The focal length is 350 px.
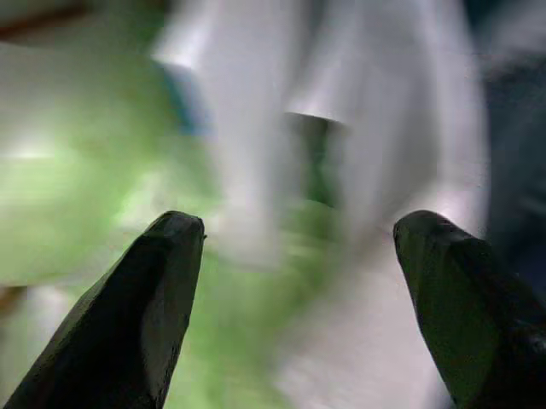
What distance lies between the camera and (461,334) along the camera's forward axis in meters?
0.069

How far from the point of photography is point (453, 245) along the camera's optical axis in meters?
0.074

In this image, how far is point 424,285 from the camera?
0.283 feet

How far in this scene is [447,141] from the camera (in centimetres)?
15.2

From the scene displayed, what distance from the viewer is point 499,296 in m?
0.061

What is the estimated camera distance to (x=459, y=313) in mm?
69

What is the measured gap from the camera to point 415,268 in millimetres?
92

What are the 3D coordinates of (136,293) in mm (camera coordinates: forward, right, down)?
(60, -24, 16)

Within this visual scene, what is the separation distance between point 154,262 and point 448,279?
0.061m

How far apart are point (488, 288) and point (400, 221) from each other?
1.67 inches

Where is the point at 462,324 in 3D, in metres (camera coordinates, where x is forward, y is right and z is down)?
(0.068, 0.038, 0.025)

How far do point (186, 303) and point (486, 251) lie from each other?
72 mm

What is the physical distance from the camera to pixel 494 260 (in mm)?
69

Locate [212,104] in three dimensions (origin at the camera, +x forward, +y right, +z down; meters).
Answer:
(0.202, -0.036, -0.056)

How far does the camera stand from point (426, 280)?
0.278 ft
